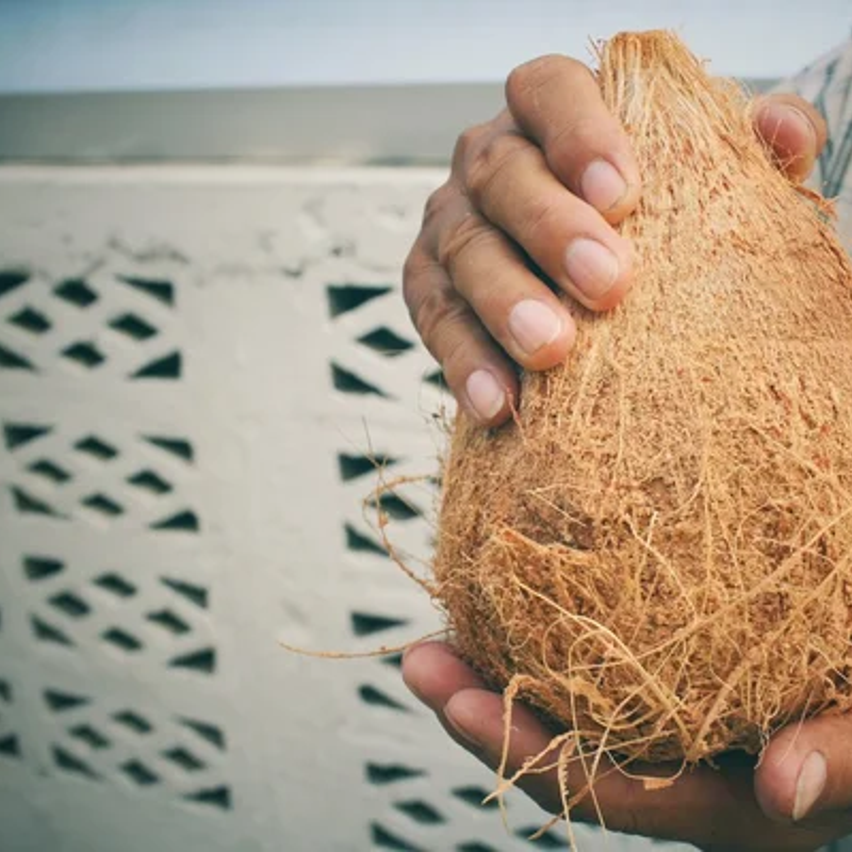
What is the depth value of the brown coconut husk (centimetres)? 33
Say the depth of point (525, 322). Use centimetres. 34
Determine the distance from point (567, 386) to the brown coconut husk at (708, 467). Use centimetres. 4
Find the depth of point (567, 386). Use centimetres. 34
If I'm looking through this camera, how far away is point (714, 486) (centimetres)? 33
